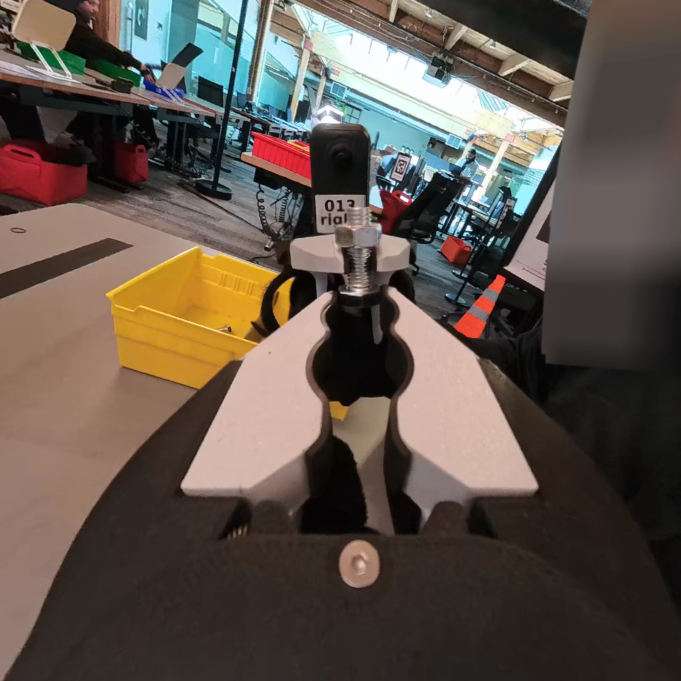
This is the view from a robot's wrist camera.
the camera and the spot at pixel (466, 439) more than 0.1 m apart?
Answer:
No
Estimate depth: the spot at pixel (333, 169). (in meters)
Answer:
0.25 m
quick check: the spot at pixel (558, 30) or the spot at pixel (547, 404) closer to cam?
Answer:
The spot at pixel (547, 404)
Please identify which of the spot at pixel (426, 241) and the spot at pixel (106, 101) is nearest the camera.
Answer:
The spot at pixel (106, 101)
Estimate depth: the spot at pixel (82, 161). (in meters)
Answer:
2.28 m
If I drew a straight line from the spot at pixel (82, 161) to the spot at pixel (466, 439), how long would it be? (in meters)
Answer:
3.01 m
